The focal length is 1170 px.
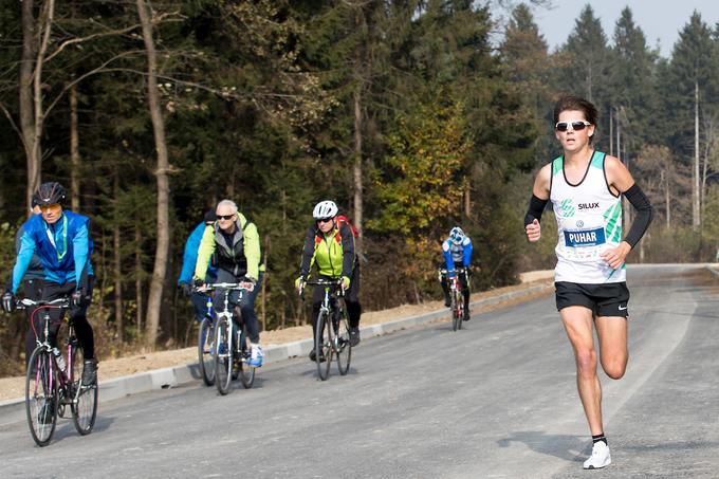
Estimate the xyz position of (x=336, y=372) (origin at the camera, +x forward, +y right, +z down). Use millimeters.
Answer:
(14680, -284, 1665)

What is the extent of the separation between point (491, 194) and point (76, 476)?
1464 inches

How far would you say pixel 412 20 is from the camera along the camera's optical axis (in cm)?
3694

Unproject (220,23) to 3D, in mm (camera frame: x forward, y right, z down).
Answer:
(28547, -3380, -5243)

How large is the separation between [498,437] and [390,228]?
86.9 feet

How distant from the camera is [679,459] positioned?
277 inches

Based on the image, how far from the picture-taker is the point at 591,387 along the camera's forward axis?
6.77 m

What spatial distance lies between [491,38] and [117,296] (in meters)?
20.3

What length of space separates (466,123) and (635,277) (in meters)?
16.4

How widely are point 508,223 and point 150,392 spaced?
30.9m

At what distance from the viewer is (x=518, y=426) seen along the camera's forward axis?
888 cm

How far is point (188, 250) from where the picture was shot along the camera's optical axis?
48.8 ft

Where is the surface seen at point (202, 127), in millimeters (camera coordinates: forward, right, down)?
(29141, -3896, -2781)

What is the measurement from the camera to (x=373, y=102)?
117ft

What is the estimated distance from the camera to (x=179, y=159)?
27.7 metres

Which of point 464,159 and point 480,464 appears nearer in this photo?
point 480,464

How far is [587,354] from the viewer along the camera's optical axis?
22.0ft

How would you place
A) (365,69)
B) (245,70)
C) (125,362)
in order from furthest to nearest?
(365,69), (245,70), (125,362)

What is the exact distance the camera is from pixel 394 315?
87.8 ft

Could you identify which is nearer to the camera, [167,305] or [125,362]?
[125,362]

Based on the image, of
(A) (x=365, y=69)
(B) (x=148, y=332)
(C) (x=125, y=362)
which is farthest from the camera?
(A) (x=365, y=69)

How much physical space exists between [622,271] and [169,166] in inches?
724

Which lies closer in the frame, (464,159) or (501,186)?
(464,159)
